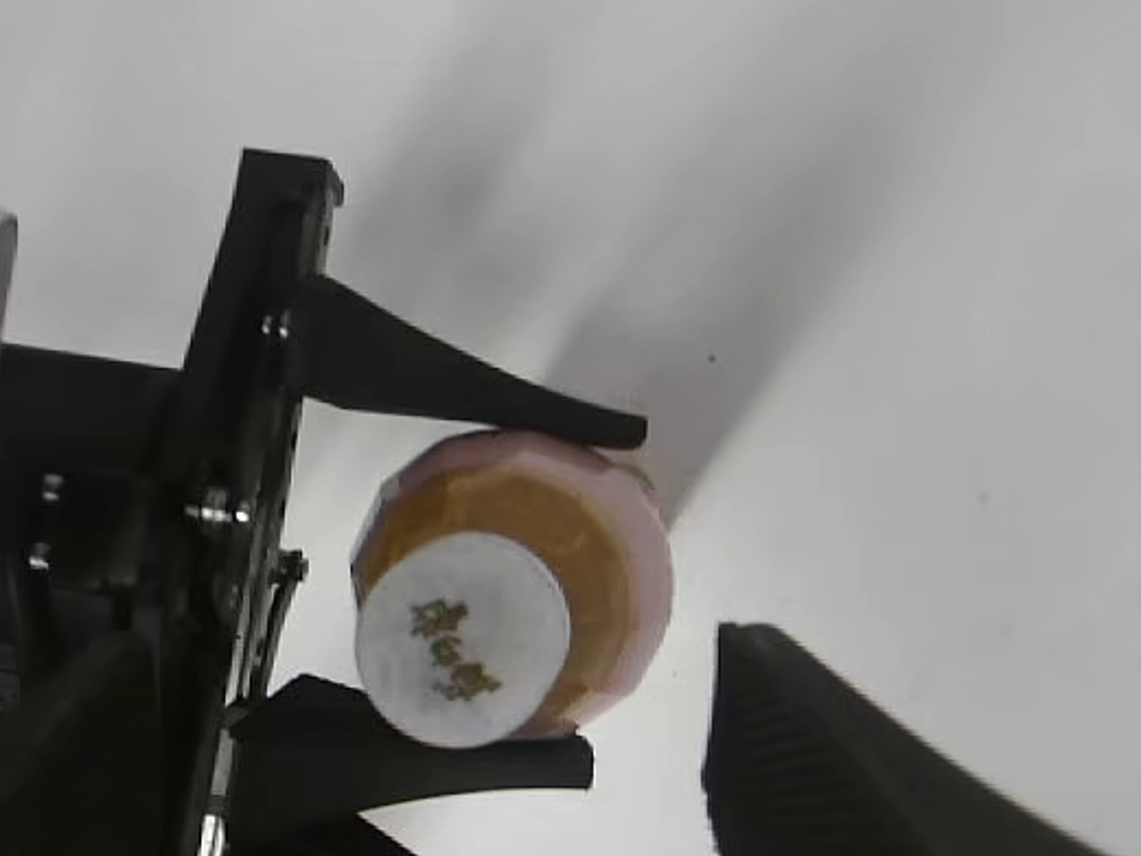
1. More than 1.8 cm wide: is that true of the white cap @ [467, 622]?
Yes.
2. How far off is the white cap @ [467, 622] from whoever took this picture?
Roughly 15.1 cm.
